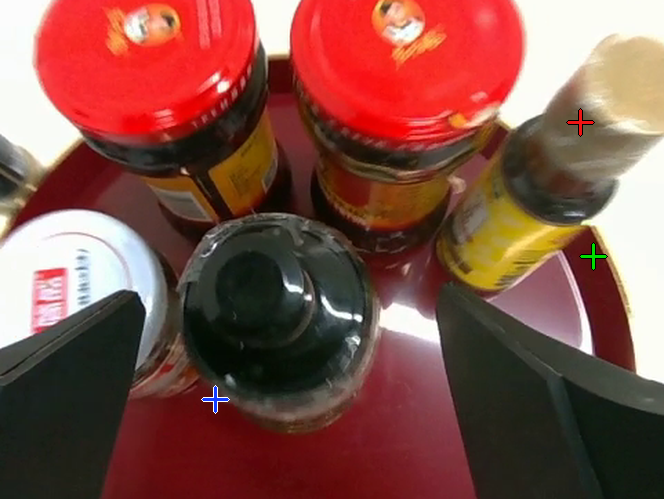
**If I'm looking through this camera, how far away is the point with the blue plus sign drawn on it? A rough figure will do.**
~10 inches

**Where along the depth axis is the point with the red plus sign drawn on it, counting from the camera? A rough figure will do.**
~5 inches

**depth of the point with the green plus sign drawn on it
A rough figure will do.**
~10 inches

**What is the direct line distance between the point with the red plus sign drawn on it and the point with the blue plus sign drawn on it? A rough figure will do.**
~8 inches

